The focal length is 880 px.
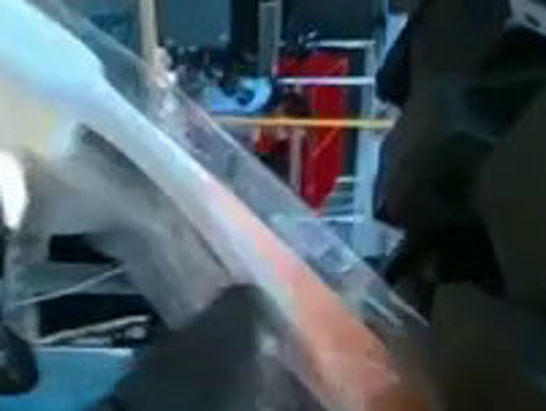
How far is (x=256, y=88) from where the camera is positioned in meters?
2.904

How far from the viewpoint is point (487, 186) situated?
12.4 cm

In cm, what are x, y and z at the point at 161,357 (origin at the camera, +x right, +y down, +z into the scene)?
(-1.0, 1.4, 8.2)

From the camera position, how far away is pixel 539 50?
0.473 ft

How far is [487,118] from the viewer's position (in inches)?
5.76

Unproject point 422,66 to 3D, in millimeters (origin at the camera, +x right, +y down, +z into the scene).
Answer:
(29, -27, 168)

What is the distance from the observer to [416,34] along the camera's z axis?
0.592ft

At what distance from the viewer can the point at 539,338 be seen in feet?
0.287

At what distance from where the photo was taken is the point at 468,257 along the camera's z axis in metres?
0.149

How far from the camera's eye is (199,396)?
74 mm

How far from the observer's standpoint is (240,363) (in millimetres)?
82
